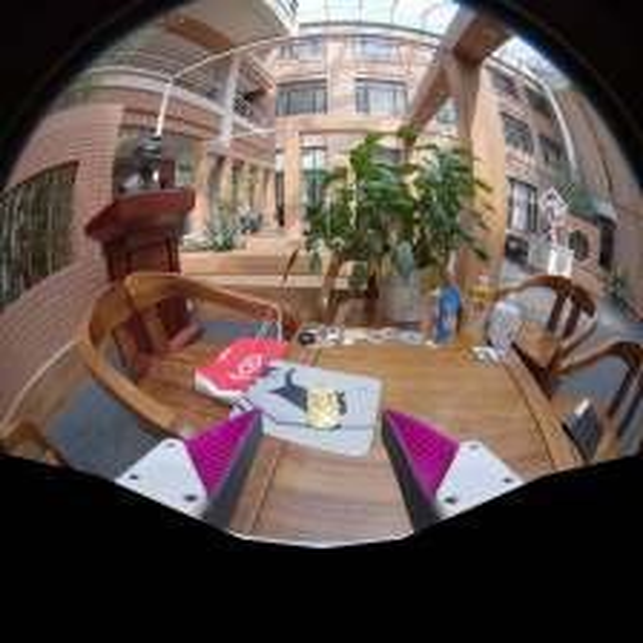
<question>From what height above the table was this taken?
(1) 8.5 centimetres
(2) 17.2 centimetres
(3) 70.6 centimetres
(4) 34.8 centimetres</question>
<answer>4</answer>
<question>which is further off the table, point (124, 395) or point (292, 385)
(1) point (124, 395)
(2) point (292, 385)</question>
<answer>1</answer>
